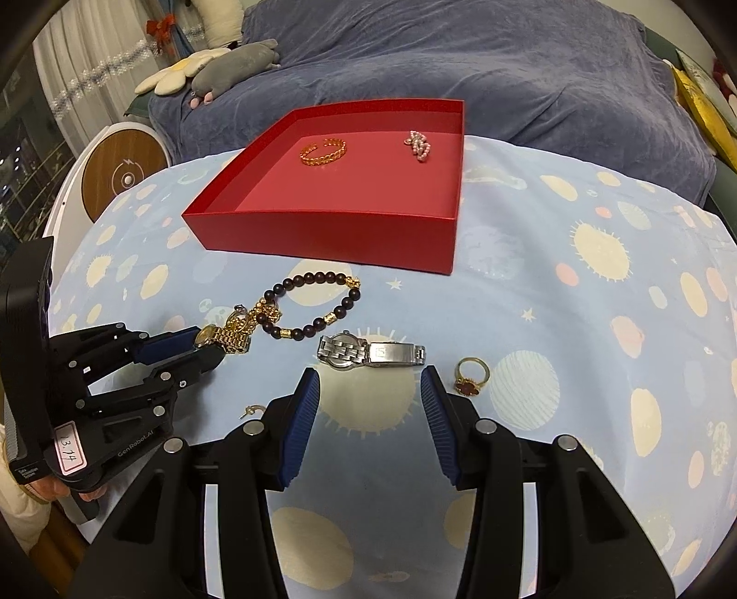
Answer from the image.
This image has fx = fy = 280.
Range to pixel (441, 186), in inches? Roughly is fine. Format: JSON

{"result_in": 10}

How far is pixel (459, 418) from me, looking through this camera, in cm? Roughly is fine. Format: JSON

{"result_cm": 8}

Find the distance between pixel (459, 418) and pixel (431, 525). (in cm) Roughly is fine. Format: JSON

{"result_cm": 8}

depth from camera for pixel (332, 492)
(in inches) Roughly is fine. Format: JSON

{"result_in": 5}

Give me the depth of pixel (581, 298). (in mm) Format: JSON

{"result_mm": 163}

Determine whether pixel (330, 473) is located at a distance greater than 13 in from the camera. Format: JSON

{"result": false}

